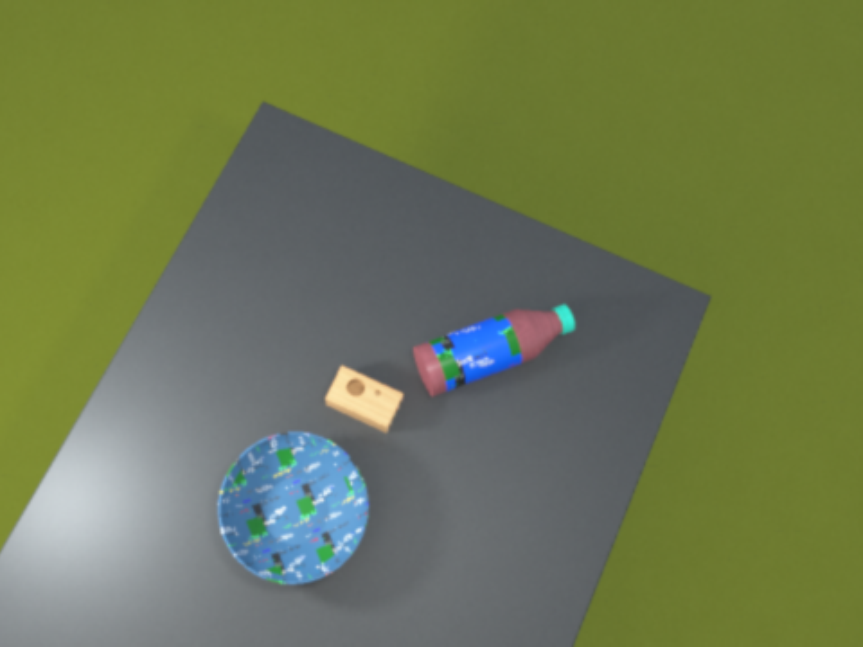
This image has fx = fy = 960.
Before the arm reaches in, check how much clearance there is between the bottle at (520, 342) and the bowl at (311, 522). around 11.3cm
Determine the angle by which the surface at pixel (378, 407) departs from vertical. around 89°
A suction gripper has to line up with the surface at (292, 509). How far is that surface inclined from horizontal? around 0°
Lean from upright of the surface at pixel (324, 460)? around 46°
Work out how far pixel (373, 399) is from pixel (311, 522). around 14.3cm
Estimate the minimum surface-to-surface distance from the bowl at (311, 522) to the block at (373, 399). around 4.5cm
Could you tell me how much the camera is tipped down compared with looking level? around 72°
